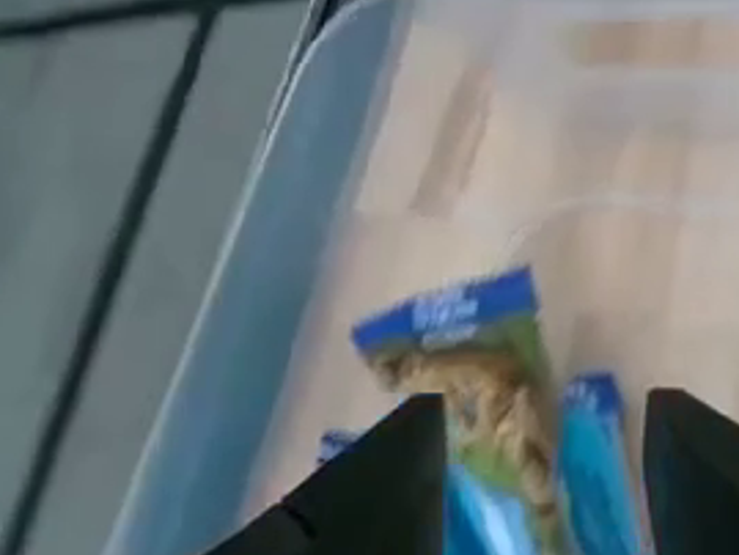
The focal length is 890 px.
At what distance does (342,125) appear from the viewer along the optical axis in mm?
287

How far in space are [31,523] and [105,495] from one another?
0.658 ft

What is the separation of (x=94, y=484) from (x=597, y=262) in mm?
1511

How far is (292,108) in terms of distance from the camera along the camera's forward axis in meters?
0.28

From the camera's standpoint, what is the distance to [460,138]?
0.26 meters

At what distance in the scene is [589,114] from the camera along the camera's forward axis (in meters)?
0.23

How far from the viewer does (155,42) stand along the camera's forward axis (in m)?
1.96

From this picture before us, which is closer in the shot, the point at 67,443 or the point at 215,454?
the point at 215,454

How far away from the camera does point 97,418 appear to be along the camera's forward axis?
1.65 m

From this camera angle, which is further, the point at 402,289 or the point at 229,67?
the point at 229,67

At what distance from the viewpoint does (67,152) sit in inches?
79.42

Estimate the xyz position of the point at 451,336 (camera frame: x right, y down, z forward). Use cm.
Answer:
(1.8, 1.2, 18.8)

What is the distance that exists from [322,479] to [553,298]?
15.2cm

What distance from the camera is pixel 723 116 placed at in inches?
8.25

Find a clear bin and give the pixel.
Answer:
(410,136)

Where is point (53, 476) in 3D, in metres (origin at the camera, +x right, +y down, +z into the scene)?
(-0.561, 0.358, 1.665)

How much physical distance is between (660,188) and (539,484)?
9.0 centimetres
